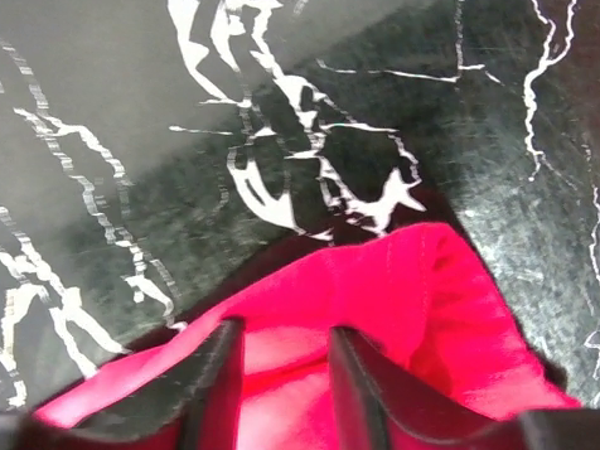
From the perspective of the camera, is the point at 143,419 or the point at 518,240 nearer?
the point at 143,419

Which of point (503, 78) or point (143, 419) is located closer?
point (143, 419)

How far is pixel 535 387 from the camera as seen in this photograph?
5.84 inches

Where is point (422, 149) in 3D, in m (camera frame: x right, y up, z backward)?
(0.035, 0.022, -0.145)

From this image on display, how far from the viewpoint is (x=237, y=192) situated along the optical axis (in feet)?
0.523

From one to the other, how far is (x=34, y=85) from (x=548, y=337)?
18.4 cm

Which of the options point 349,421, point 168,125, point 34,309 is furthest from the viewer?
point 34,309

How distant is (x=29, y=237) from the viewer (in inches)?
7.04

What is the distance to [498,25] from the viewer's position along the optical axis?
13.5 centimetres

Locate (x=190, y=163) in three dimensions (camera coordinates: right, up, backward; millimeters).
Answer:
(-35, 20, -160)

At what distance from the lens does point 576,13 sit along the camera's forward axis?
0.428 ft

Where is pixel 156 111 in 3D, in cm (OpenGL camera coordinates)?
(-4.5, 3.6, -15.8)

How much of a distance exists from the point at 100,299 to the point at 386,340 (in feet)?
0.351

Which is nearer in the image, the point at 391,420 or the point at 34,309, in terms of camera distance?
the point at 391,420

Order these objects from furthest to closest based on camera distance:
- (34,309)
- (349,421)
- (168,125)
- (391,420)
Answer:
(34,309), (168,125), (349,421), (391,420)

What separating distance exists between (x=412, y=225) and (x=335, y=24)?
0.061 meters

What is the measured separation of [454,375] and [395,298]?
0.033 metres

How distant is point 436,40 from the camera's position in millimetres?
138

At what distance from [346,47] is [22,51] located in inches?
4.16

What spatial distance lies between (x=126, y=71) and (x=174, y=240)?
0.056m

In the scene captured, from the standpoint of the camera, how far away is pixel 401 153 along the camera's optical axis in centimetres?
14.7

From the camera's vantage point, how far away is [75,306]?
183 mm

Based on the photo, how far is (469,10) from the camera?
0.135m
